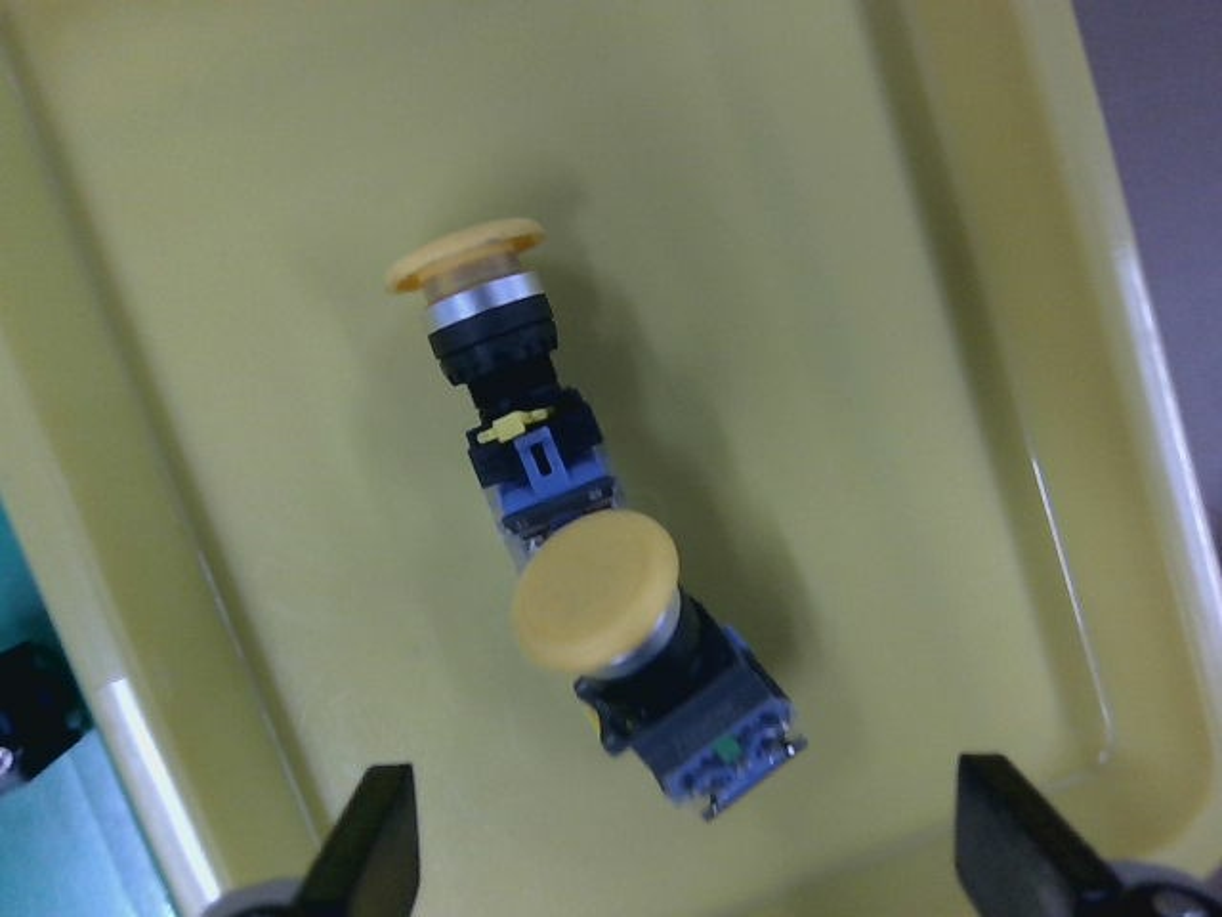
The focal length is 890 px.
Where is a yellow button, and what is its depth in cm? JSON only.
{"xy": [596, 591], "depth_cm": 18.0}
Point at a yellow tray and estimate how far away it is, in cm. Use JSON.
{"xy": [837, 262], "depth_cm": 23.5}
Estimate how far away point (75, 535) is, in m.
0.196
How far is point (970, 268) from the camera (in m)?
0.238
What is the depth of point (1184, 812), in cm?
22.9
